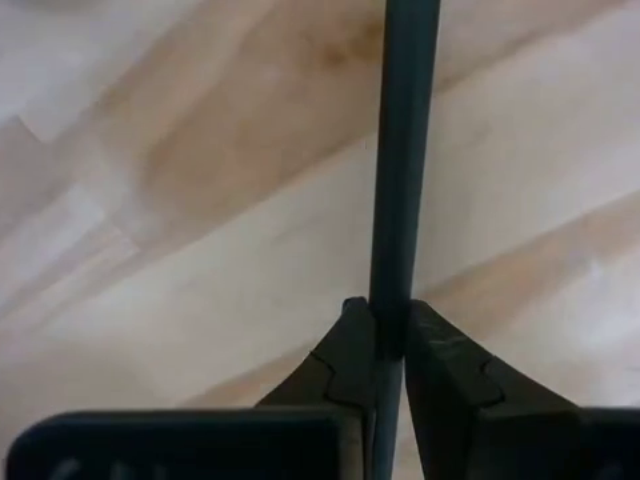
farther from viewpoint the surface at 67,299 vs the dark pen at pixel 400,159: surface at 67,299
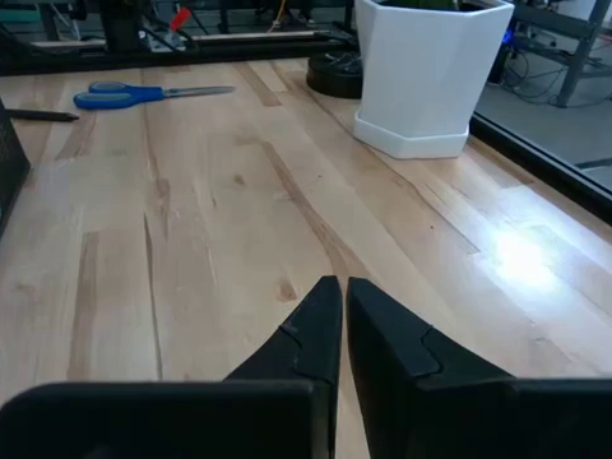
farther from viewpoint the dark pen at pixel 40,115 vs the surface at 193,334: dark pen at pixel 40,115
